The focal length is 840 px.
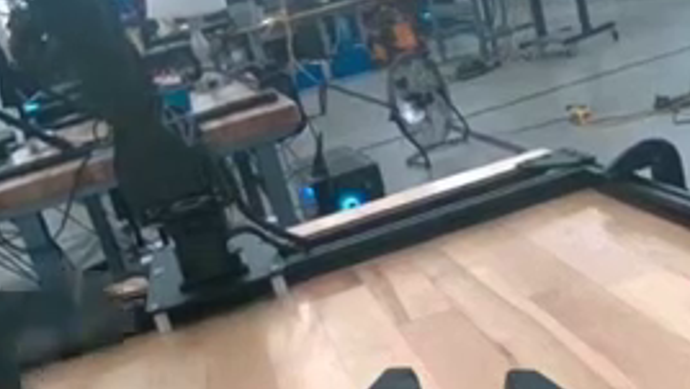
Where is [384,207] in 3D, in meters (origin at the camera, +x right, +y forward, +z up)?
(0.042, 0.858, -0.014)

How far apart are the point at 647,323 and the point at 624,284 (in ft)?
0.213

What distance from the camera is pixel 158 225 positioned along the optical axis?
2.416 ft

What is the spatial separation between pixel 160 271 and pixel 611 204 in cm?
42.4

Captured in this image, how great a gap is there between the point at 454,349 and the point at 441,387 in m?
0.051

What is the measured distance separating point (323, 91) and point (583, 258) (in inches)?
152.93

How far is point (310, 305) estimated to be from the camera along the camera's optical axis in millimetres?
704

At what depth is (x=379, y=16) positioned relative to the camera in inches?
176.81

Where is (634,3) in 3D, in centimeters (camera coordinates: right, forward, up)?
(162.1, 469.3, 105.5)

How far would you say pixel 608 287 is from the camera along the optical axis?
0.574 meters

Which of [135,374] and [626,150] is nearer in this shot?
[135,374]

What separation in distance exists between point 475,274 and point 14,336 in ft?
1.463

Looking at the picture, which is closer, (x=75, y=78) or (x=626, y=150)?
(x=75, y=78)

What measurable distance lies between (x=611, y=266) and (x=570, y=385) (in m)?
0.169

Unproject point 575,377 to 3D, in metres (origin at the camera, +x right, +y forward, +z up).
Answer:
(0.134, 0.471, -0.106)

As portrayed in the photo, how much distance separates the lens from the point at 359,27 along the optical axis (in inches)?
176.04

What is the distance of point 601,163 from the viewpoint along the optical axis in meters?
0.794

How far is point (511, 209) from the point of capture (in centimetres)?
79.5

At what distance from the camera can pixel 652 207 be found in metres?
0.689

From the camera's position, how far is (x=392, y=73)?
15.017 ft
